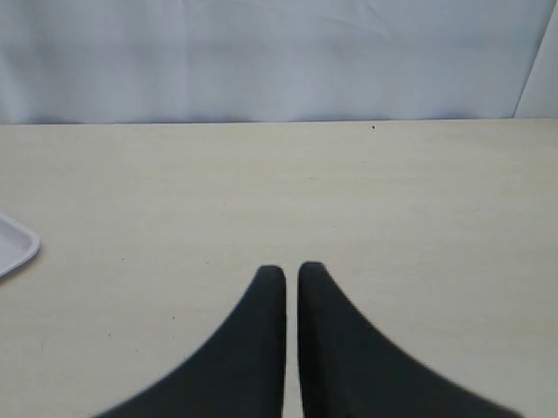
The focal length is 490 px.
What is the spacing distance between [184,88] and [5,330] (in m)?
0.407

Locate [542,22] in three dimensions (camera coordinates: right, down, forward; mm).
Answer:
(337, -239, 629)

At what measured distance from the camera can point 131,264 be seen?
439mm

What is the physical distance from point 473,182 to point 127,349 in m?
0.406

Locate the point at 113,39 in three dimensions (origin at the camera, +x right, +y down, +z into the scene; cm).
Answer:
(-21.8, -22.4, 63.7)

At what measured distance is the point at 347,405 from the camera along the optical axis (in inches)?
2.37

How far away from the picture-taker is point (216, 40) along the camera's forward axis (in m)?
0.638

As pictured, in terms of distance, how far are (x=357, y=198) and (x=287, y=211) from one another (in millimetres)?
80

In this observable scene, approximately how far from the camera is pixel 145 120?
2.327 ft

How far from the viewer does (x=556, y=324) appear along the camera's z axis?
379 mm

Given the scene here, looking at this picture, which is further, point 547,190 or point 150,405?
point 547,190

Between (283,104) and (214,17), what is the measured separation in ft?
0.492

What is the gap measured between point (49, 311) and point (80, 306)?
23 millimetres

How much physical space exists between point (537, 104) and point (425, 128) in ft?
0.538

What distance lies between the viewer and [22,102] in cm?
69.0

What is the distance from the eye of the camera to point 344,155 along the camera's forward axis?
617 millimetres

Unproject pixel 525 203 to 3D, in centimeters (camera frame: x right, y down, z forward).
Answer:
(25.8, -0.6, 52.2)

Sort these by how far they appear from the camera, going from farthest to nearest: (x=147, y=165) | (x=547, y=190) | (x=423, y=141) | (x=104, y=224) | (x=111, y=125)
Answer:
(x=111, y=125) → (x=423, y=141) → (x=147, y=165) → (x=547, y=190) → (x=104, y=224)

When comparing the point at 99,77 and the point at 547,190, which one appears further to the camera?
the point at 99,77

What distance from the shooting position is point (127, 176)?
57.6 cm

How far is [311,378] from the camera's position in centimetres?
9.2

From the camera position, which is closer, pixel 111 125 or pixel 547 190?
pixel 547 190

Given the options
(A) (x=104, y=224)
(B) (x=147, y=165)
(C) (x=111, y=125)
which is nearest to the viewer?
(A) (x=104, y=224)
